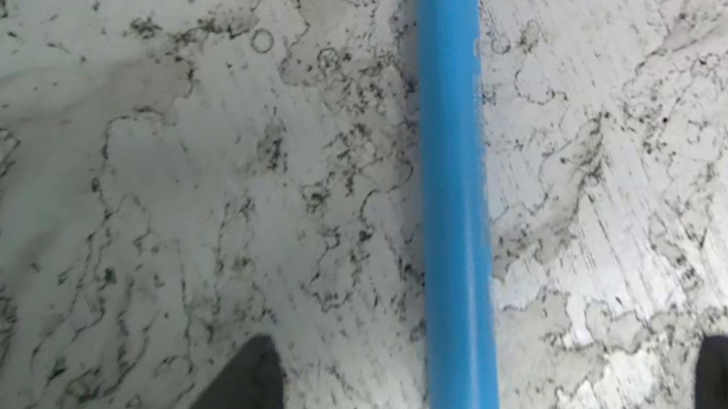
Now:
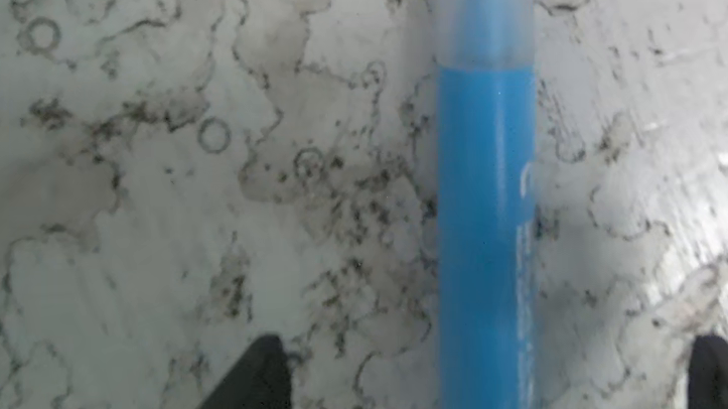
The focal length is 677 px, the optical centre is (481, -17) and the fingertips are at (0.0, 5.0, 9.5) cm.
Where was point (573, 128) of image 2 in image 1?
[502, 31]
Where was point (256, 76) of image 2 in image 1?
[292, 0]
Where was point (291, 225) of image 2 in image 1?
[315, 101]
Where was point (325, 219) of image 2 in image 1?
[339, 96]
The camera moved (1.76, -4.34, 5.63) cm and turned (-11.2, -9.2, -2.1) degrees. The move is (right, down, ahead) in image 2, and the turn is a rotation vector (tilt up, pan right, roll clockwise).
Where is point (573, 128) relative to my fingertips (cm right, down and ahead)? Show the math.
In image 1: (502, 31)
Lens distortion: small
Without the rotation = (502, 31) rotated by (11.2, 9.2, 2.1) degrees = (614, -100)
Parallax in y = -100 - 128 = -228 px
Pixels from centre = -100 - (-17) = -83 px
Depth = (focal length * move down - pixels from centre * move ahead) / parallax = (677 * (-4.34) - (-83) * 5.63) / (-228) = (-2938.18 - (-467.29)) / (-228) = -2470.89 / (-228) = 10.8 cm
Right of the camera = (x - centre x) * depth / focal length = (573 - 481) * 10.8 / 677 = 1.5 cm
Down from the camera = (y - centre y) * depth / focal length = (128 - (-17)) * 10.8 / 677 = 2.3 cm
From the fingertips = (right, down, depth) - fingertips = (1.5, 2.3, 10.8) - (0.0, 5.0, 9.5) = (1.5, -2.7, 1.3) cm
Is that point where the fingertips would close? no
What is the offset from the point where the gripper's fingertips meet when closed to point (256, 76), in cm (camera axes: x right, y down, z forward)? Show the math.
In image 1: (292, 0)
Lens distortion: small
Without the rotation = (292, 0) rotated by (11.2, 9.2, 2.1) degrees = (405, -137)
Parallax in y = -137 - 76 = -213 px
Pixels from centre = -137 - (-17) = -120 px
Depth = (focal length * move down - pixels from centre * move ahead) / parallax = (677 * (-4.34) - (-120) * 5.63) / (-213) = (-2938.18 - (-675.6)) / (-213) = -2262.58 / (-213) = 10.6 cm
Right of the camera = (x - centre x) * depth / focal length = (256 - 481) * 10.6 / 677 = -3.5 cm
Down from the camera = (y - centre y) * depth / focal length = (76 - (-17)) * 10.6 / 677 = 1.5 cm
From the fingertips = (right, down, depth) - fingertips = (-3.5, 1.5, 10.6) - (0.0, 5.0, 9.5) = (-3.5, -3.5, 1.1) cm
Is that point where the fingertips would close? no
